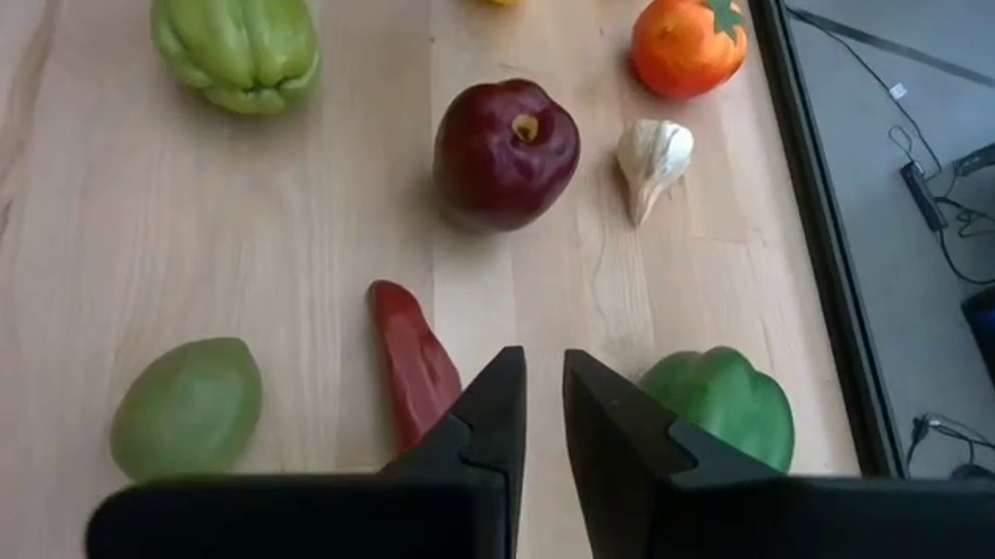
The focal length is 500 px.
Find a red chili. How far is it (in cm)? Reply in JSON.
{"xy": [414, 365], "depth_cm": 22.9}
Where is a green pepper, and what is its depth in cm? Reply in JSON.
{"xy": [720, 406], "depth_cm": 23.8}
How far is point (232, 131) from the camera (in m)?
0.261
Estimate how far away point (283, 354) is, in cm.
23.9
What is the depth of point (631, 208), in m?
0.335
